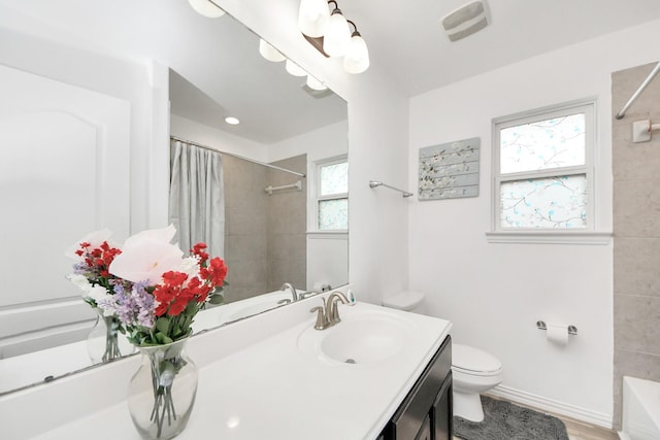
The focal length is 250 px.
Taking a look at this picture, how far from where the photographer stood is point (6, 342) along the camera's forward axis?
1.53ft

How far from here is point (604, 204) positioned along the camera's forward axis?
4.87 ft

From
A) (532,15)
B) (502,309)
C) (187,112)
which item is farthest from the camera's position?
(502,309)

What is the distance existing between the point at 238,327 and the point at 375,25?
173cm

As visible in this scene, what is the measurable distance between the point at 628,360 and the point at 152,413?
2284 mm

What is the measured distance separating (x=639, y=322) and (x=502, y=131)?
1410mm

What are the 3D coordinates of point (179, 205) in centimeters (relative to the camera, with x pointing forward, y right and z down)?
(74, -45, -4)

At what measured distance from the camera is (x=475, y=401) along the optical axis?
152cm

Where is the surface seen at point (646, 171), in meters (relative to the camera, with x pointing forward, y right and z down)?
(1.38, 1.77, -0.27)

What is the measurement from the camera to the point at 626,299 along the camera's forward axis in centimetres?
142

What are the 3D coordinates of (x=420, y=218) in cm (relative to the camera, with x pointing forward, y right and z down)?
(212, 77, -1)

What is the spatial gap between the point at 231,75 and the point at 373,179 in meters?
1.04

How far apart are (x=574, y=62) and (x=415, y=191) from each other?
4.13 feet

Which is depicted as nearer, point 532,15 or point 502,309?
point 532,15

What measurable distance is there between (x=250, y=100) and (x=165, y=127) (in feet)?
1.34

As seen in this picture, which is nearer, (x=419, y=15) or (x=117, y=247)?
(x=117, y=247)

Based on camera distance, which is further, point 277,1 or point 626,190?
point 626,190

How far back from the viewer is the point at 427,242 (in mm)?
2078

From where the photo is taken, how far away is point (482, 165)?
185 cm

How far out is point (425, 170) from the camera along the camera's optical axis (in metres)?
2.09

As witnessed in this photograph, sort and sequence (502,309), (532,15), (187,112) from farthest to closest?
(502,309) → (532,15) → (187,112)

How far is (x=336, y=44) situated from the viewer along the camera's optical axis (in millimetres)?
1145

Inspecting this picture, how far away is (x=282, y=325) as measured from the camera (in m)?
1.00
